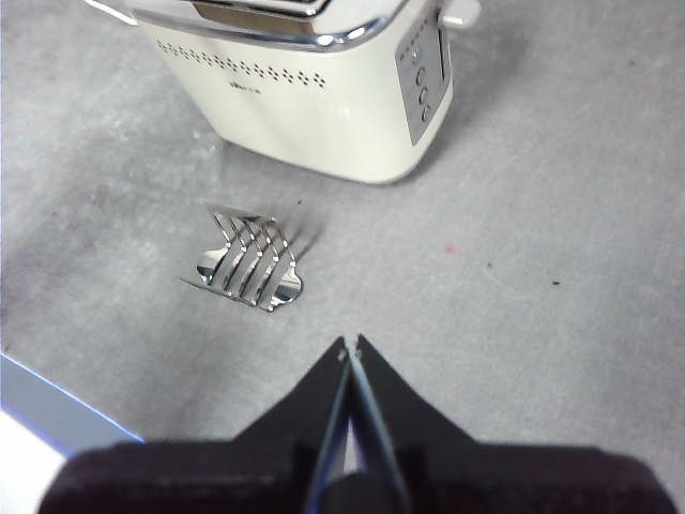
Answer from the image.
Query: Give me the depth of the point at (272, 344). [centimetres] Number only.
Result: 42
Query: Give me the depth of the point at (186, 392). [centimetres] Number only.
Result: 42
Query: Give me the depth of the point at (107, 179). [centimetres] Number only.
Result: 56
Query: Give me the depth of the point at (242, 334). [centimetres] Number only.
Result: 43
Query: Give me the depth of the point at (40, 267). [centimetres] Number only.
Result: 53
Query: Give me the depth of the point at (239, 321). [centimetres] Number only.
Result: 44
